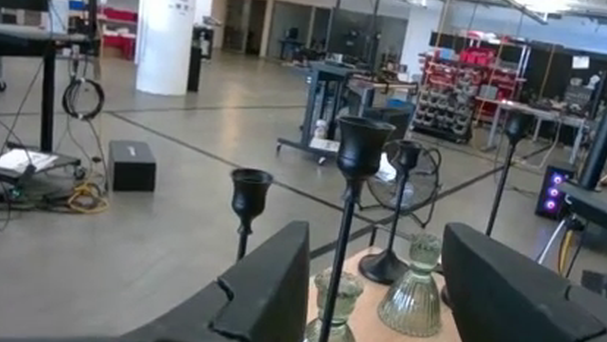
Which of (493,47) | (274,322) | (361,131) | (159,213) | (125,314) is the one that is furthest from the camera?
(493,47)

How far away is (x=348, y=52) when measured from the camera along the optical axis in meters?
4.673

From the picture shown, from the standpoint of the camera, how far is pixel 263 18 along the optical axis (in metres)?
4.924

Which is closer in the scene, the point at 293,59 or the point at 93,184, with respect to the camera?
the point at 93,184

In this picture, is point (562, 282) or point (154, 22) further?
point (154, 22)

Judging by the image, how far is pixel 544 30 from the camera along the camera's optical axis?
4.489 metres

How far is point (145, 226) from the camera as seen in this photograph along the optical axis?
8.002 feet

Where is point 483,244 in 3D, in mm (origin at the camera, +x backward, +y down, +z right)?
(-89, 14, 34)

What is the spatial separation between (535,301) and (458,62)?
15.178ft

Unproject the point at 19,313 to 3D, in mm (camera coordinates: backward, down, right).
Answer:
(-1786, 512, -1021)

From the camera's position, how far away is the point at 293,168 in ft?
10.951

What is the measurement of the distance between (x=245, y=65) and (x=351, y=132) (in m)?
5.068

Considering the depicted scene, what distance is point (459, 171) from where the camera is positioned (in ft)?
12.482

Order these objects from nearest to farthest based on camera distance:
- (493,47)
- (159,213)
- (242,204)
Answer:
(242,204)
(159,213)
(493,47)

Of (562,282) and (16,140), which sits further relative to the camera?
(16,140)

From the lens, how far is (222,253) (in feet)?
7.530

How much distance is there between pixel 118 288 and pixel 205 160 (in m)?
1.456

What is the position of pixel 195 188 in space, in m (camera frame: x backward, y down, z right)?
(-2.894, 0.103, -0.639)

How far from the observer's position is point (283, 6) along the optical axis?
484.9 cm

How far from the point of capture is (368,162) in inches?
9.45

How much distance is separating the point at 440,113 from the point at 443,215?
168.8 cm

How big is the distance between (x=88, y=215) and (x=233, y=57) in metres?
3.039

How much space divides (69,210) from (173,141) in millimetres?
1151
